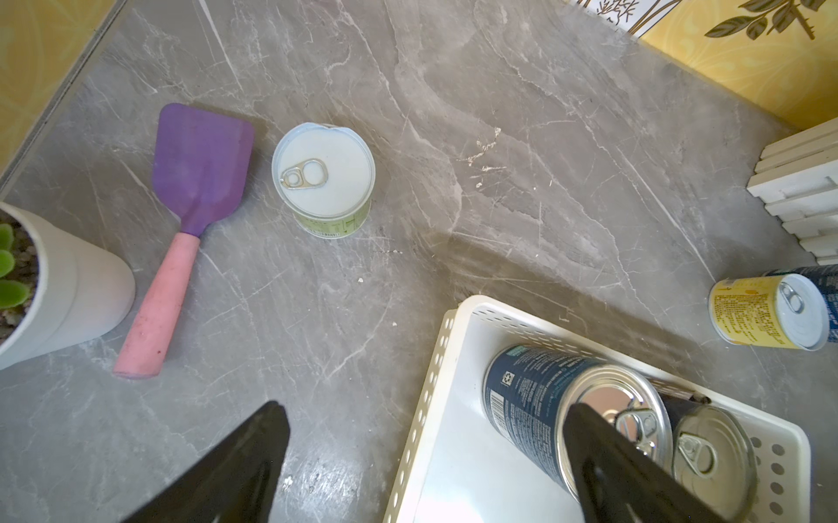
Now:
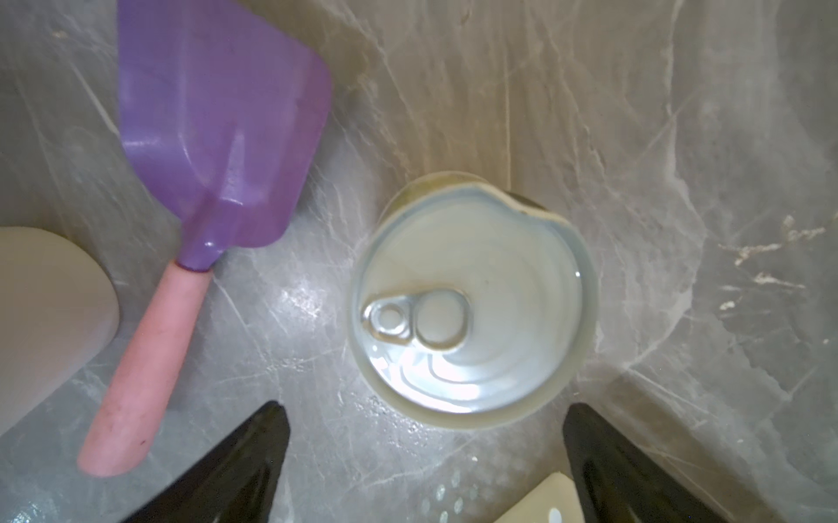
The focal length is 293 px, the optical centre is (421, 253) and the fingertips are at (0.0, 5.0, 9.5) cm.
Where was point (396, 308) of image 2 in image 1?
[294, 173]
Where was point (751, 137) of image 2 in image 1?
[442, 117]
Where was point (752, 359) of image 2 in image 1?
[509, 207]
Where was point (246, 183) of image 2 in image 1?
[216, 188]
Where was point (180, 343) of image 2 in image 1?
[183, 278]
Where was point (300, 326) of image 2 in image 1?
[257, 263]
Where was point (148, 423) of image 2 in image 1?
[164, 333]
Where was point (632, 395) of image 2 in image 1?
[463, 246]
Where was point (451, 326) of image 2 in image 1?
[319, 176]
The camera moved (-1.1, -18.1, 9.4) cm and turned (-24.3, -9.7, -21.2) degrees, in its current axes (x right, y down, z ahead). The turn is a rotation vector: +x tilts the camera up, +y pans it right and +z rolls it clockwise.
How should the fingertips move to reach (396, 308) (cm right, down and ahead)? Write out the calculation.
Match in image 1: (294, 173)
Lens distortion: small
With the camera's turn undone = (294, 173) rotated by (24.3, 9.7, 21.2) degrees = (393, -22)
Parallax in y = -22 - 308 = -330 px
Pixels from centre = -22 - 253 = -275 px
Depth = (focal length × move down - pixels from centre × move ahead) / parallax = (293 × (-18.1) - (-275) × 9.4) / (-330) = (-5303.3 - (-2585)) / (-330) = -2718.3 / (-330) = 8.2 cm
Right of the camera = (x - centre x) × depth / focal length = (396 - 421) × 8.2 / 293 = -0.7 cm
Down from the camera = (y - centre y) × depth / focal length = (308 - 253) × 8.2 / 293 = 1.5 cm
Offset = (right, down, depth) - fingertips = (-0.7, 1.5, 8.2) - (0.0, 5.0, 9.5) = (-0.7, -3.5, -1.3) cm
Is that point where the fingertips would close? no
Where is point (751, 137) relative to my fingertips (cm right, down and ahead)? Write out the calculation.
Match in image 1: (442, 117)
Lens distortion: small, but non-square pixels can throw off triangulation
Depth by eye ≈ 13.5 cm
Right of the camera ≈ 15.3 cm
Down from the camera ≈ -5.0 cm
Offset = (right, down, depth) - fingertips = (15.3, -5.0, 13.5) - (0.0, 5.0, 9.5) = (15.3, -10.0, 4.0) cm
Is that point where the fingertips would close? no
